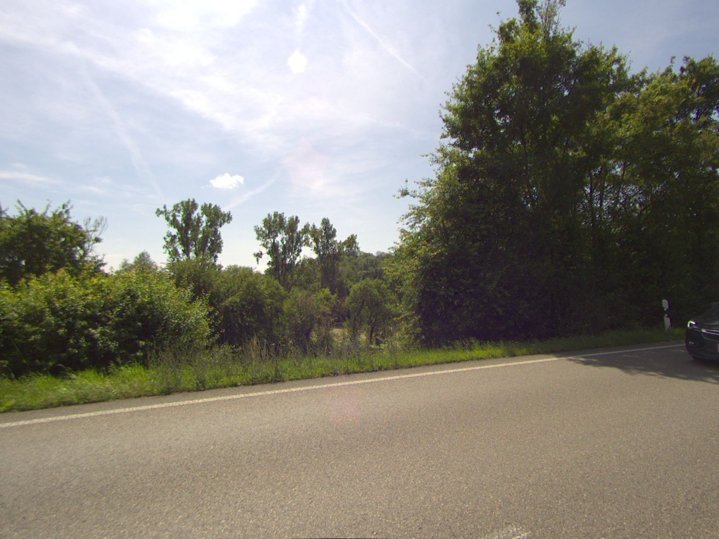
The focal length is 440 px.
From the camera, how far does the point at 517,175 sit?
42.0ft

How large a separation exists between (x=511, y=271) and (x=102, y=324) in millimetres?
10119

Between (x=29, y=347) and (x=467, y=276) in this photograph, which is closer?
(x=29, y=347)

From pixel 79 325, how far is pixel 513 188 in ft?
35.9

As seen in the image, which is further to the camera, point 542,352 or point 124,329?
point 542,352

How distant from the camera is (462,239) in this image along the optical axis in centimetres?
1166

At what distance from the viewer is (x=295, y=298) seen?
3243 cm

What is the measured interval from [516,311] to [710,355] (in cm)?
403

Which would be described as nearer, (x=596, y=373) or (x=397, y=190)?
(x=596, y=373)

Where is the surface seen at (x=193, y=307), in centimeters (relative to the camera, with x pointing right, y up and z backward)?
(-308, -68, -809)

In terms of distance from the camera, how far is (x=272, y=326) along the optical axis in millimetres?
31663

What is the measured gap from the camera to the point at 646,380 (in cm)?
645

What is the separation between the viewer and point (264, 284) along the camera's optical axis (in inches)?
1206

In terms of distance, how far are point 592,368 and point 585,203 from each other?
9.65m

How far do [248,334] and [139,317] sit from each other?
20453 mm

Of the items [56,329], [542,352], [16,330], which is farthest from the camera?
[542,352]

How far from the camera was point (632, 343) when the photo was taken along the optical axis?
1014 centimetres

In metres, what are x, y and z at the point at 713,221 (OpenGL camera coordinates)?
(14.85, 1.93, -19.24)

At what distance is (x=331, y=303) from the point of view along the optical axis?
1262 inches

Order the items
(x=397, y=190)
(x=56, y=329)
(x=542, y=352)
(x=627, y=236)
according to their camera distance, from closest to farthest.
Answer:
(x=56, y=329) < (x=542, y=352) < (x=397, y=190) < (x=627, y=236)

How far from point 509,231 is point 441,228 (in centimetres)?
239

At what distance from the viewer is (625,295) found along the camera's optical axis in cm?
1515

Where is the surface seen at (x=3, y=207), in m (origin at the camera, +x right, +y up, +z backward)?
(-19.02, 3.18, -22.90)
